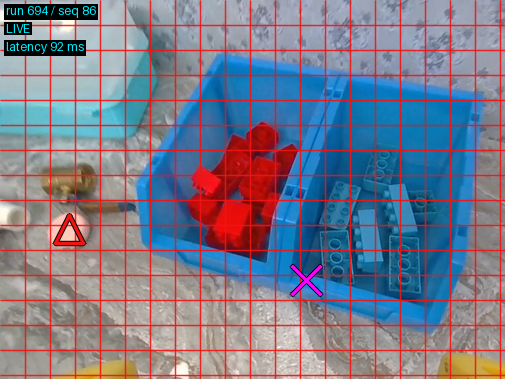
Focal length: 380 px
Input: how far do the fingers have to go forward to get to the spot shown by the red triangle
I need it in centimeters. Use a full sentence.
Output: The approach depth from the fingertips to the spot shown by the red triangle is about 34.4 cm.
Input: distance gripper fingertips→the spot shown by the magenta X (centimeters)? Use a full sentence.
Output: The gap between the jaw tips and the spot shown by the magenta X is about 26.9 cm.
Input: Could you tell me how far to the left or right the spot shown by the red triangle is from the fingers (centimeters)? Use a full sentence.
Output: The horizontal offset in the image from the tool tip to the spot shown by the red triangle is 26.0 cm to the left.
